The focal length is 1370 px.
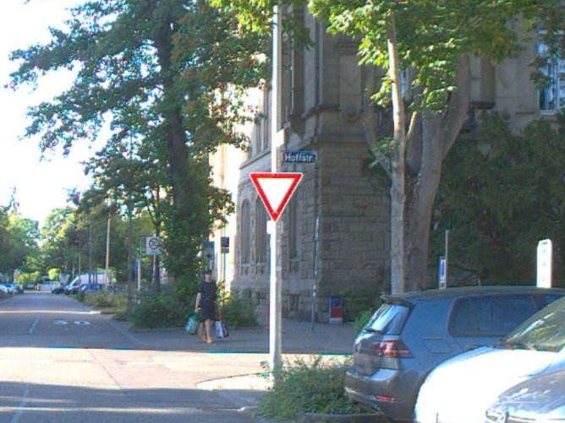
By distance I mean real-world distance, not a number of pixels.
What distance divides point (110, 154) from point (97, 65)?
5482 mm

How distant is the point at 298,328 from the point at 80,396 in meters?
24.4

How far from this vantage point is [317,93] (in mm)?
47658

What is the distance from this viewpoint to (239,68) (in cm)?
3829

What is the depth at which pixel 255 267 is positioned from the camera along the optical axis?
65051mm

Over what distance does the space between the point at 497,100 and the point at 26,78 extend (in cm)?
1619

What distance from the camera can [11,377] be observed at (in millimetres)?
21678

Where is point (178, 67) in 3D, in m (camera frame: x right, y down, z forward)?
(-3.09, -4.02, 40.35)

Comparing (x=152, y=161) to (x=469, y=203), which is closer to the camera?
(x=469, y=203)

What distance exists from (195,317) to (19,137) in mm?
11116

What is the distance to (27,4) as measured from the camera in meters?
43.7

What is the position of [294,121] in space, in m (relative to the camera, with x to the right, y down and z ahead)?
(0.40, -3.10, 49.64)

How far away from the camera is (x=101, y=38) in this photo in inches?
1819

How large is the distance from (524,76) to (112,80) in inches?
564

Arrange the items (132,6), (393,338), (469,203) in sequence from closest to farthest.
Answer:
1. (393,338)
2. (469,203)
3. (132,6)

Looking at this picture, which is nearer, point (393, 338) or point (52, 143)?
point (393, 338)

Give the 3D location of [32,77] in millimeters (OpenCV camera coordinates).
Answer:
(-8555, -4413, 46521)

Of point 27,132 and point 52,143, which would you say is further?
point 52,143

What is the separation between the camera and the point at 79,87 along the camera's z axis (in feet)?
144

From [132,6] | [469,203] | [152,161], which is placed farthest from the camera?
[152,161]

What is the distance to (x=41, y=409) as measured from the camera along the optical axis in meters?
16.8

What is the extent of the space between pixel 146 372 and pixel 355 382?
1023 centimetres

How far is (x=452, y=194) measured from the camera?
1492 inches
